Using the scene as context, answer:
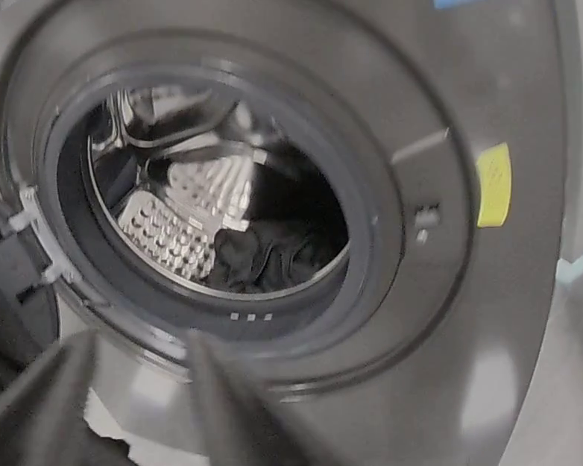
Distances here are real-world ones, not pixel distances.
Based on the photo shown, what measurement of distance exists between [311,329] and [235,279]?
0.515ft

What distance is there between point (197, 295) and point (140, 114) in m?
0.339

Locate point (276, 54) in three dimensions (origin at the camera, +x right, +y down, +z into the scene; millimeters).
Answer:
(-5, -113, 239)

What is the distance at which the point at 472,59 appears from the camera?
8.53 inches

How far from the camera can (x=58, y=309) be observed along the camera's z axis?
1.380 ft

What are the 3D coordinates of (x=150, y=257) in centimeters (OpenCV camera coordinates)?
(-17.7, 3.7, 48.9)

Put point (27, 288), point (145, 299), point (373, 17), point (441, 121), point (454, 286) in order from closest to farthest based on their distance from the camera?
1. point (373, 17)
2. point (441, 121)
3. point (454, 286)
4. point (27, 288)
5. point (145, 299)

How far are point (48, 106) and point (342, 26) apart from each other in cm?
25.8

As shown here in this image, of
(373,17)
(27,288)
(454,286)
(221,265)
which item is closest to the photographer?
(373,17)

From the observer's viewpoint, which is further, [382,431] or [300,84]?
[382,431]

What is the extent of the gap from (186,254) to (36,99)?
400mm

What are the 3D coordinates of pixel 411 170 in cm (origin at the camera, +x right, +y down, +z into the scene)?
(8.3, -3.9, 27.3)

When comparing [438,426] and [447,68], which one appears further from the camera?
[438,426]

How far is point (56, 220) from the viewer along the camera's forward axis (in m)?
0.364

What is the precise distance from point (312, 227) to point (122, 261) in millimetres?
263

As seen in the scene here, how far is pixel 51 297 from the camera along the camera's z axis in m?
0.403

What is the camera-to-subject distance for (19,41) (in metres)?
0.238

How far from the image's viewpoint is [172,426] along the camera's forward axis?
0.564m

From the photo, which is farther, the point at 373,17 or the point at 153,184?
the point at 153,184

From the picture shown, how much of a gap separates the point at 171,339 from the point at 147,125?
37.0 centimetres

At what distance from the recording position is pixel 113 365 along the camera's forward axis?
1.667 feet

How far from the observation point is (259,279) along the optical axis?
517 millimetres

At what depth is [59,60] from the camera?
0.841 ft
